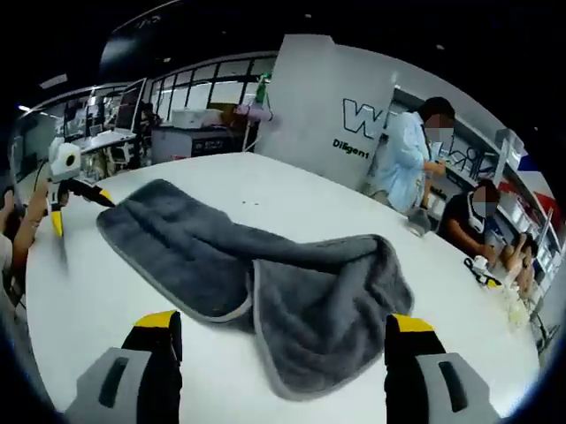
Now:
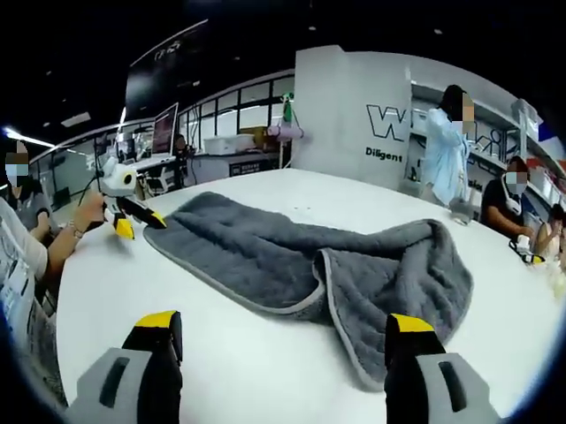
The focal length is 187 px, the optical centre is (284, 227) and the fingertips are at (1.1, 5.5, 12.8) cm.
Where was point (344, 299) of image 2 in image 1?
[270, 314]
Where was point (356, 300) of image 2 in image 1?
[282, 316]
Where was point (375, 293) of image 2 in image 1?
[304, 308]
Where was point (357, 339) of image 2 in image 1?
[279, 353]
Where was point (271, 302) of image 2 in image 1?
[204, 309]
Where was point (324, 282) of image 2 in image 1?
[252, 295]
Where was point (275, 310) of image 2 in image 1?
[207, 318]
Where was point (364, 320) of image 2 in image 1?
[289, 335]
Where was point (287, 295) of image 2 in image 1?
[220, 303]
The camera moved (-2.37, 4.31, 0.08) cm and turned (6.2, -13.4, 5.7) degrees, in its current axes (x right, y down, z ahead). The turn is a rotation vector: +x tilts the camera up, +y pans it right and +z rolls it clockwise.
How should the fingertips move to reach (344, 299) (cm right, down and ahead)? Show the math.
Same point in image 1: (270, 314)
Lens distortion: small
With the camera's turn undone = (270, 314) rotated by (-6.2, 13.4, -5.7) degrees = (325, 341)
Parallax in y = 341 - 299 = 42 px
Pixels from centre = 341 - 227 = 114 px
Depth = (focal length · move down - pixels from centre · move ahead) / parallax = (187 · 4.31 - 114 · 0.08) / 42 = (805.97 - 9.12) / 42 = 796.85 / 42 = 19.0 cm
Right of the camera ≈ 6.8 cm
Down from the camera ≈ 8.1 cm
Offset = (right, down, depth) - fingertips = (6.8, 8.1, 19.0) - (1.1, 5.5, 12.8) = (5.7, 2.6, 6.2) cm
Is that point where the fingertips would close? no
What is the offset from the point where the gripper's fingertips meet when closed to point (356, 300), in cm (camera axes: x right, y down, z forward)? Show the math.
Same point in image 1: (282, 316)
Lens distortion: large, but it has little effect on this depth
With the camera's turn undone = (282, 316) rotated by (-6.2, 13.4, -5.7) degrees = (339, 343)
Parallax in y = 343 - 300 = 43 px
Pixels from centre = 343 - 227 = 116 px
Depth = (focal length · move down - pixels from centre · move ahead) / parallax = (187 · 4.31 - 116 · 0.08) / 43 = (805.97 - 9.28) / 43 = 796.69 / 43 = 18.5 cm
Right of the camera ≈ 8.1 cm
Down from the camera ≈ 8.2 cm
Offset = (right, down, depth) - fingertips = (8.1, 8.2, 18.5) - (1.1, 5.5, 12.8) = (7.0, 2.7, 5.7) cm
Is that point where the fingertips would close? no
